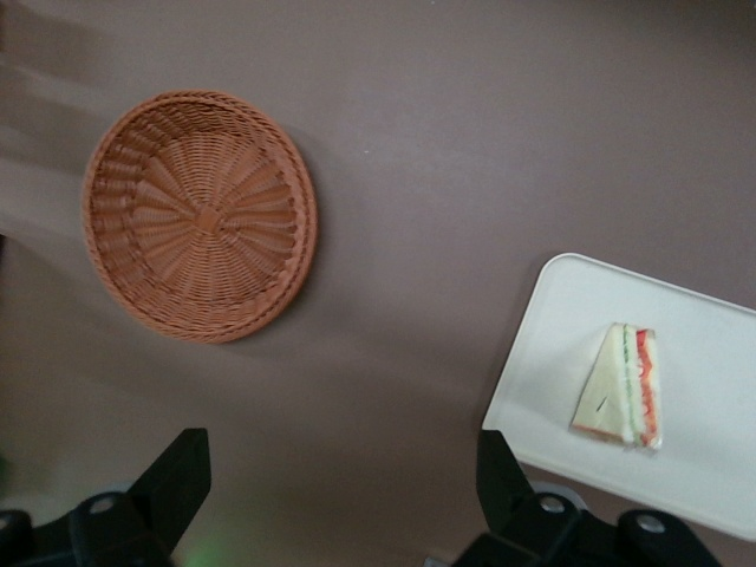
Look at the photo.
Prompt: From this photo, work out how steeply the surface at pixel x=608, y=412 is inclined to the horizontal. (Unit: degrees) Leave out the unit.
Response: 82

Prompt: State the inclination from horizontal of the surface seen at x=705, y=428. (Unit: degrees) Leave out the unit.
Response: 1

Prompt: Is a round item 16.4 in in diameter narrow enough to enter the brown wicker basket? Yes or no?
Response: no

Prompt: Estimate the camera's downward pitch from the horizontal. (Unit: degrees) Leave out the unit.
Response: 80

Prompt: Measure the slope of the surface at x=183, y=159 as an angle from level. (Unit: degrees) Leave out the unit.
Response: 2

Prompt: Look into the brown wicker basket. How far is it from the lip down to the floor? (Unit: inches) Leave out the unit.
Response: 1.7

